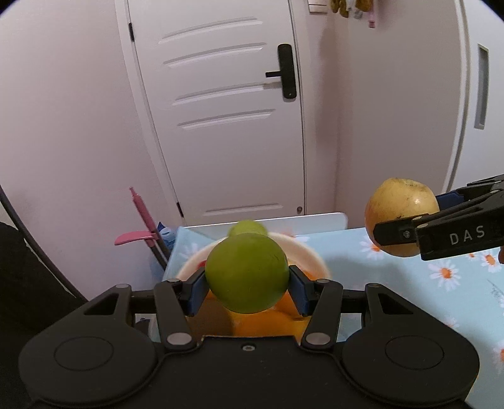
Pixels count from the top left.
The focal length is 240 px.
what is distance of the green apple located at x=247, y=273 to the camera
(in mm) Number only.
119

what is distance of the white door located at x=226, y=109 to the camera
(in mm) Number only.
1067

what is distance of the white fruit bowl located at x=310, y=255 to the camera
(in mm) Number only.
306

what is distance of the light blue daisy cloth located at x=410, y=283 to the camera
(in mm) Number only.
270

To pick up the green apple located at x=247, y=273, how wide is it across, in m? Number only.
0.047

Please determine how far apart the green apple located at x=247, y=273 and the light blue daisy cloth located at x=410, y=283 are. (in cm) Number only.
28.4

